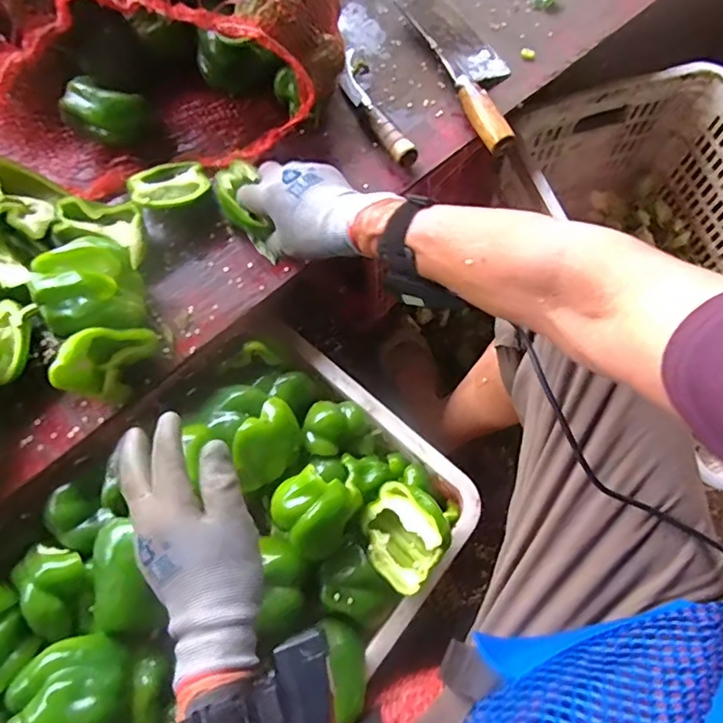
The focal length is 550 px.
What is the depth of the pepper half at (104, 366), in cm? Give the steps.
Opposite edges: (58, 349), (161, 351)
Physical size ≈ 8.9 cm
Size in pixels = √((161 - 58)² + (351 - 349)²) = 103 px
Distance = focal length · physical size / size in pixels = 550 · 8.9 / 103 = 47.5 cm
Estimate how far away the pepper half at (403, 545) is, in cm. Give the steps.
Opposite edges: (402, 482), (402, 596)
Physical size ≈ 10.2 cm
Size in pixels = 596 - 482 = 114 px
Distance = focal length · physical size / size in pixels = 550 · 10.2 / 114 = 49.2 cm
